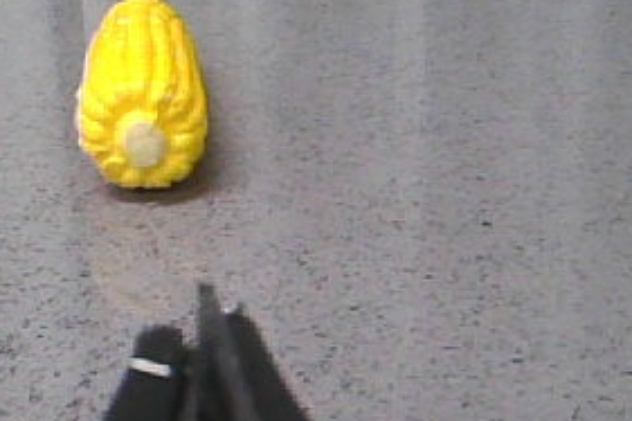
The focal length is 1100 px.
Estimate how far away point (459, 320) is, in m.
0.324
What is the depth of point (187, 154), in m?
0.401
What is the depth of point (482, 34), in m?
0.581
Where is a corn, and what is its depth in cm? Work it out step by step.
Pixel: (140, 118)
Endpoints: (79, 91), (203, 91)
Span in the image = 203 - 79 = 124 px
Real span ≈ 4.6 cm
Depth = focal length · real span / span in the image = 1100 · 4.6 / 124 = 40.8 cm
